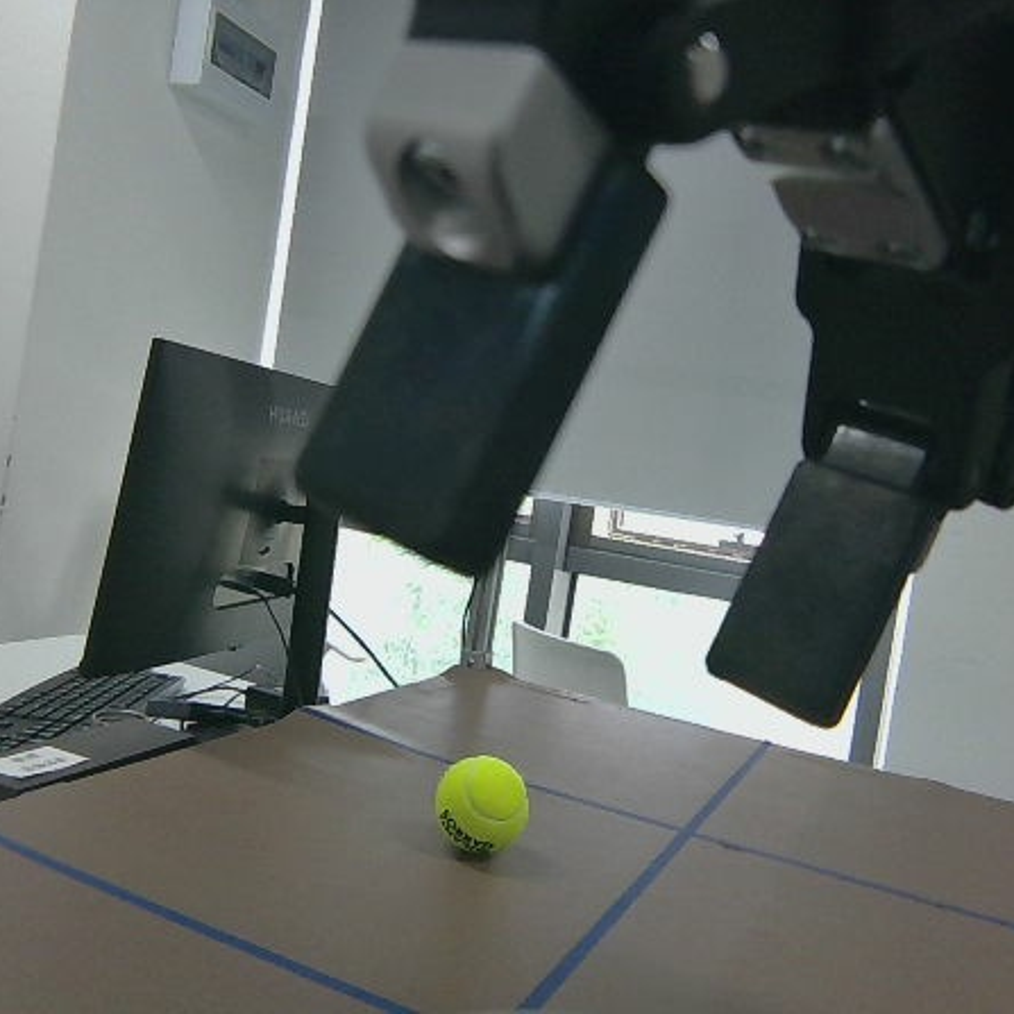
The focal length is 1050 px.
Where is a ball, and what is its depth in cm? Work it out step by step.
Pixel: (479, 792)
Edges: (482, 756), (482, 856)
Apparent size = 856 - 756 = 100 px
True size: about 6.9 cm
Distance from the camera = focal length * true size / apparent size = 1050 * 6.9 / 100 = 72.5 cm
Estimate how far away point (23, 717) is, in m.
1.16
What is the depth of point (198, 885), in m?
0.65
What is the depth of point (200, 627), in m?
1.08
